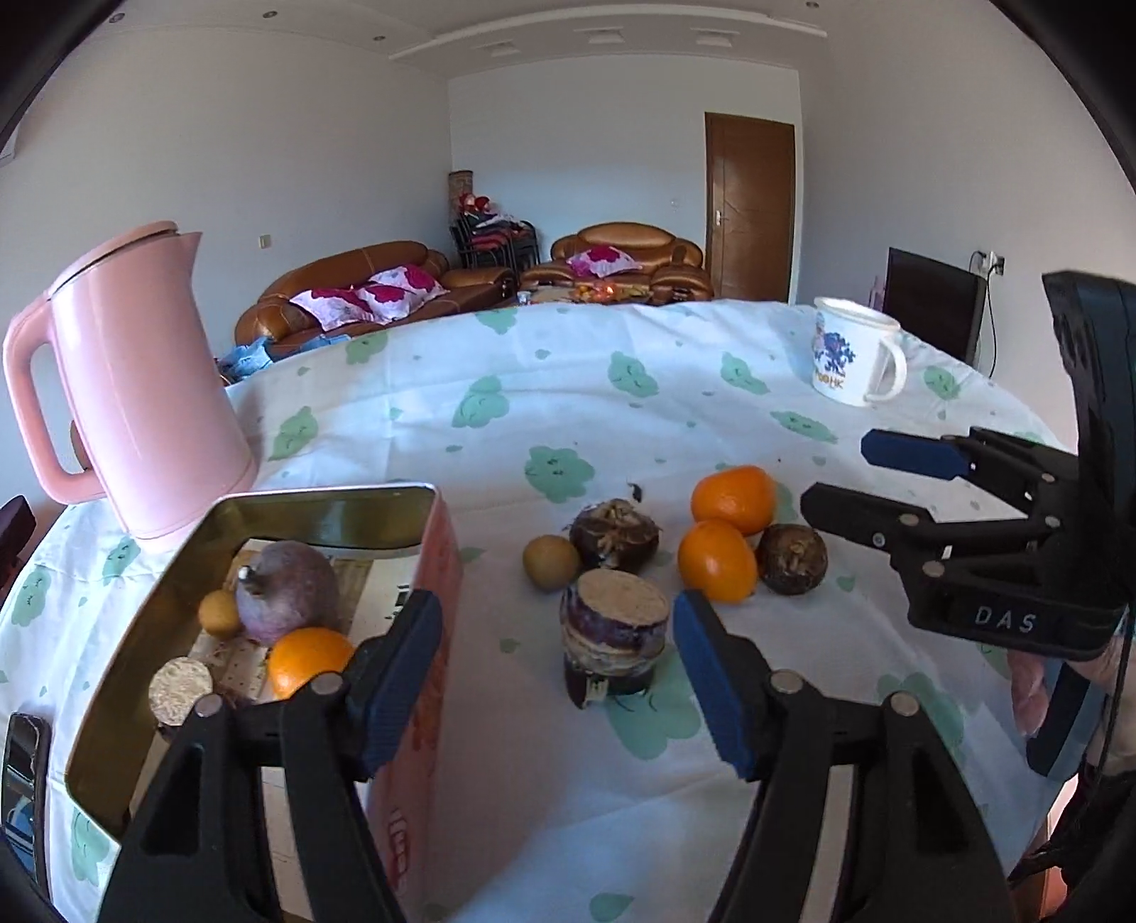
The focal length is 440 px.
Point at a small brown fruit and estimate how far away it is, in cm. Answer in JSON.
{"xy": [550, 559], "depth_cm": 19.6}
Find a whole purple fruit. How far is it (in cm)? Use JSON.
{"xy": [285, 591], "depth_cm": 15.1}
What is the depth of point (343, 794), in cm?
4.6
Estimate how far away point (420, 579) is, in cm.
15.4
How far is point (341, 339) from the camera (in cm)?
139.7
